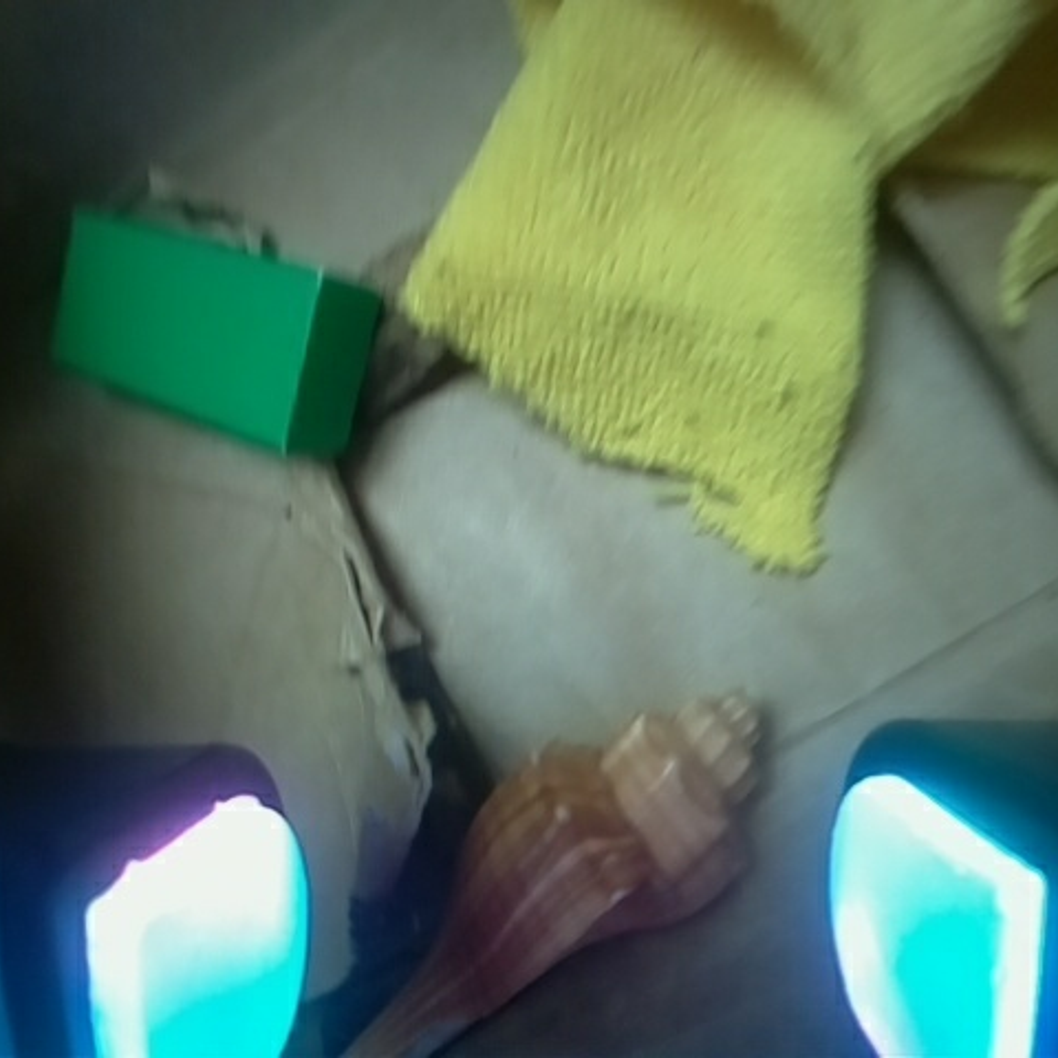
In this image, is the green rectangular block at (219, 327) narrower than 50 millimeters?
Yes.
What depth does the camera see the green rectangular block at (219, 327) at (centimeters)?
The depth is 11.8 centimeters.
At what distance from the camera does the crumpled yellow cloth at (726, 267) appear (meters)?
About 0.106 meters.
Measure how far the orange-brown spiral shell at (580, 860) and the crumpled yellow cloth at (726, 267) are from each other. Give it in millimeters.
I'd say 85 millimeters.
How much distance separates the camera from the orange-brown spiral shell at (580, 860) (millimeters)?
About 90 millimeters from the camera.
